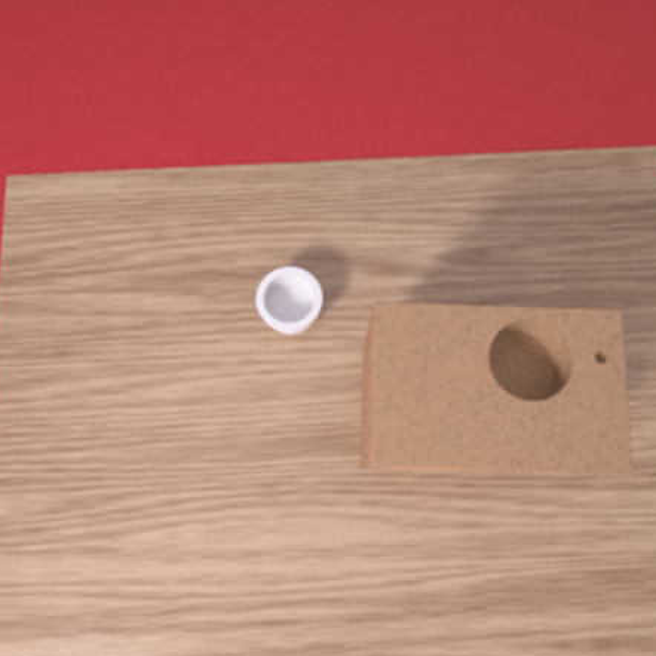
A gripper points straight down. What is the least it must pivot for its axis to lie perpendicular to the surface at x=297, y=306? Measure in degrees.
~0 degrees
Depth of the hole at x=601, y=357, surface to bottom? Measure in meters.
~0.004 m
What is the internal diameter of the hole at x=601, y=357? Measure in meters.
~0.004 m
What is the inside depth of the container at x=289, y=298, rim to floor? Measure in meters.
~0.012 m
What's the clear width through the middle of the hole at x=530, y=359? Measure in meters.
~0.030 m
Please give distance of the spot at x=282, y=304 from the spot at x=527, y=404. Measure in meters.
~0.132 m
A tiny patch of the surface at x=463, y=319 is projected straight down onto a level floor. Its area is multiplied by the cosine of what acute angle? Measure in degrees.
~0 degrees
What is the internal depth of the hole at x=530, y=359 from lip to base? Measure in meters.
~0.016 m
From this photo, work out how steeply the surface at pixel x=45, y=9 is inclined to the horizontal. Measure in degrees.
~0 degrees
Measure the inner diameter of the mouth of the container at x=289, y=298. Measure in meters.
~0.026 m
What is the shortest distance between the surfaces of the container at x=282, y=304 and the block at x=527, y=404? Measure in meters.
~0.027 m
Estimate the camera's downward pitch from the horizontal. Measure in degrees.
~74 degrees
